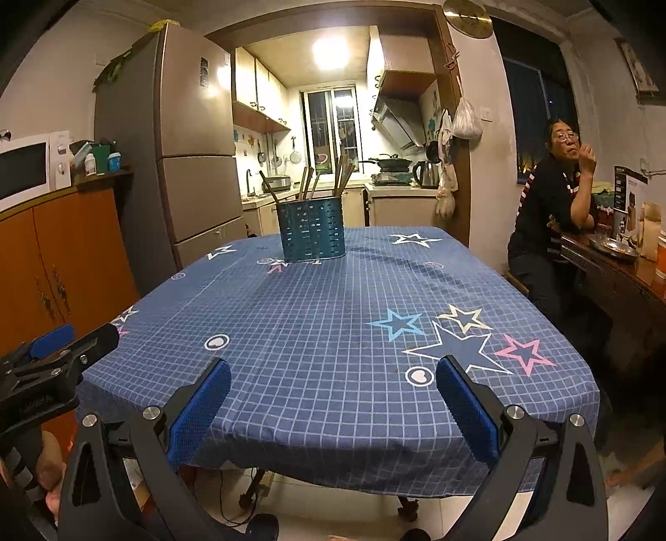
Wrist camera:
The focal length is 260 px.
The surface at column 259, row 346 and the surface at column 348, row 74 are 352.0 centimeters apart.
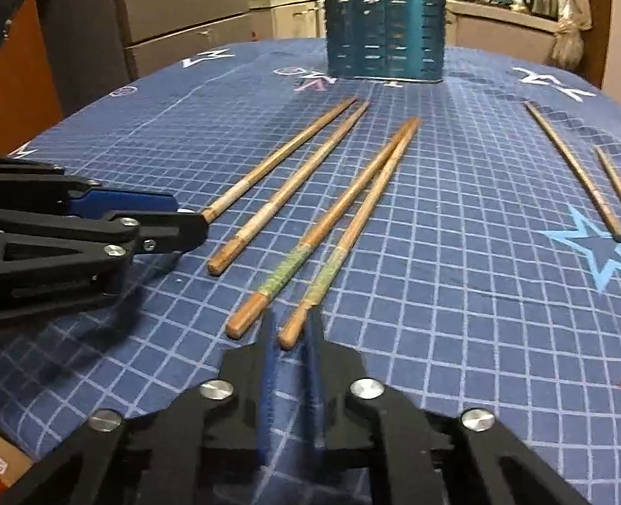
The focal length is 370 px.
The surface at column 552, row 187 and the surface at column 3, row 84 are 98.9 centimeters apart.
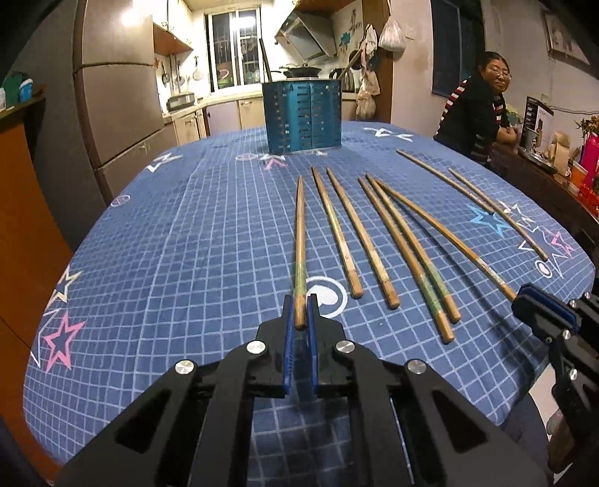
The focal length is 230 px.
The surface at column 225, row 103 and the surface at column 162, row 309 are 290.8 centimeters apart.
